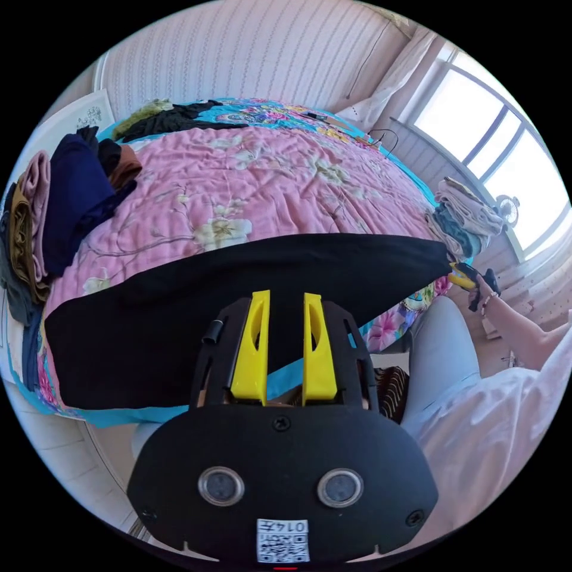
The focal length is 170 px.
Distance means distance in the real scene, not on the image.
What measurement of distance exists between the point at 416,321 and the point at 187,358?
0.569 meters

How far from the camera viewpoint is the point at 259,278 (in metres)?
0.228

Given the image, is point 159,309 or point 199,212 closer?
point 159,309

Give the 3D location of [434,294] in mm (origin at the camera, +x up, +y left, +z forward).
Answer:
(-8, -467, 413)

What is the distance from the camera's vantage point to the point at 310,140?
0.530 m

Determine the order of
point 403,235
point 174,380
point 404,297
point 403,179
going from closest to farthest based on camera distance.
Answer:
point 174,380 → point 404,297 → point 403,235 → point 403,179

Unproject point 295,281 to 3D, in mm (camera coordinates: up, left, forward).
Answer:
(15, -11, 245)

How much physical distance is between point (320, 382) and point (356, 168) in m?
0.755

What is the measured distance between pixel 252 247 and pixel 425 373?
0.454 m

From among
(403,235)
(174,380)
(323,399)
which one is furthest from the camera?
(403,235)

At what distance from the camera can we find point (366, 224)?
0.382 m

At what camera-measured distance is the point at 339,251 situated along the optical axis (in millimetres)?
303

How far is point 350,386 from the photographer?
62mm

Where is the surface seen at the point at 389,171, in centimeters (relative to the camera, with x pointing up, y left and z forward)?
(65.4, -55.5, 67.2)

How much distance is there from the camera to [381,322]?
1.040 feet

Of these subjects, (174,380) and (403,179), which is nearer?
(174,380)

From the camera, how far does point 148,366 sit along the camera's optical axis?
151 mm

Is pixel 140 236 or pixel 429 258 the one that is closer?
pixel 140 236

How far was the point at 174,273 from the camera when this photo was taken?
0.194 meters

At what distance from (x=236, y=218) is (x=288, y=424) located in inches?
11.98

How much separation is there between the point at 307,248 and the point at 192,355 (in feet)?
0.775

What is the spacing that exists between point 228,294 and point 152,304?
0.104 metres

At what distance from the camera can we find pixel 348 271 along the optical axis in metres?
0.288
